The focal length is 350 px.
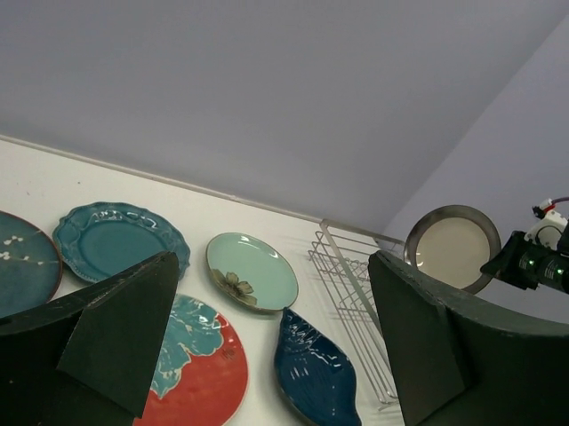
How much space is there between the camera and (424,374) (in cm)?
9.4

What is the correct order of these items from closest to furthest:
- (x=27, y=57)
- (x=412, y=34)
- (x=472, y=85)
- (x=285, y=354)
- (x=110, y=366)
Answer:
(x=110, y=366) < (x=285, y=354) < (x=27, y=57) < (x=412, y=34) < (x=472, y=85)

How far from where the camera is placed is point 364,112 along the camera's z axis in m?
0.86

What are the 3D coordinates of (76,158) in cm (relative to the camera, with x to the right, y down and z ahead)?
(-42.1, -12.0, 69.1)

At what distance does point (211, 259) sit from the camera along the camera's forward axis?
2.087ft

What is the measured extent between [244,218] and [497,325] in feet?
2.55

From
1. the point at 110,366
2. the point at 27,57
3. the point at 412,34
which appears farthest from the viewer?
the point at 412,34

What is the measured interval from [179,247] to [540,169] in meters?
0.85

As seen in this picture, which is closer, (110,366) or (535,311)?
(110,366)

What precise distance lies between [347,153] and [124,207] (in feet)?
1.87

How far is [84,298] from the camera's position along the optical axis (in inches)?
3.62

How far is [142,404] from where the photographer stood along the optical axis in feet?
0.38

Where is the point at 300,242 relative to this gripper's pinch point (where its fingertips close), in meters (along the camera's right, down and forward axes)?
(0.041, 0.046, 0.731)

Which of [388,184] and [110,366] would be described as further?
[388,184]

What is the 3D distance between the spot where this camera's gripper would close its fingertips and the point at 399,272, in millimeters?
56

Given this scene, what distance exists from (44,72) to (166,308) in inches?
26.39

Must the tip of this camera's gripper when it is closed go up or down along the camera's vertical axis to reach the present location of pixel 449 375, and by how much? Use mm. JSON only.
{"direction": "down", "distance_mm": 20}

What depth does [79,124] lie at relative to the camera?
67.9 cm

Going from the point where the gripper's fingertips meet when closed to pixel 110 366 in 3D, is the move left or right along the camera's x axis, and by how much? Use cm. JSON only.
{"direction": "left", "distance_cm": 4.2}

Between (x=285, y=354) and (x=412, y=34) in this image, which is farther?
(x=412, y=34)

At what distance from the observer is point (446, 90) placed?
0.89 m

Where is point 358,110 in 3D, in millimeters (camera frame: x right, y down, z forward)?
(177, -266, 855)

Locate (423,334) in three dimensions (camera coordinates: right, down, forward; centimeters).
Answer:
(3.7, 3.2, 9.5)

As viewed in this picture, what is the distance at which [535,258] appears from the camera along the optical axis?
56.2 cm

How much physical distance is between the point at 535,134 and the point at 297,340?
78.0 centimetres

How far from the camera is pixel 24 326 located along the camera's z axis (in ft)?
0.23

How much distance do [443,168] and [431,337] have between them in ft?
3.53
